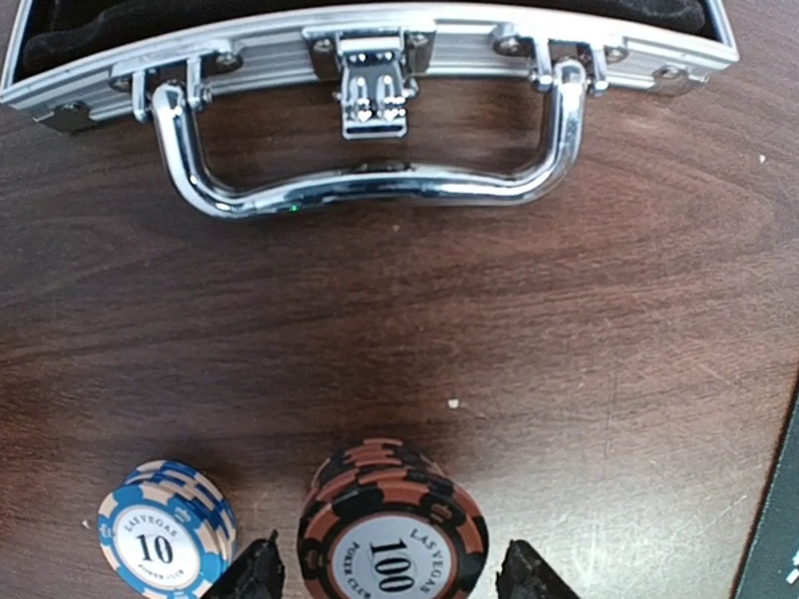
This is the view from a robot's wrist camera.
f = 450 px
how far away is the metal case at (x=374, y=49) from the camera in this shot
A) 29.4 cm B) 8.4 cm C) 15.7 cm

B

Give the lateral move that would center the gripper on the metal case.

left by 0.4 cm

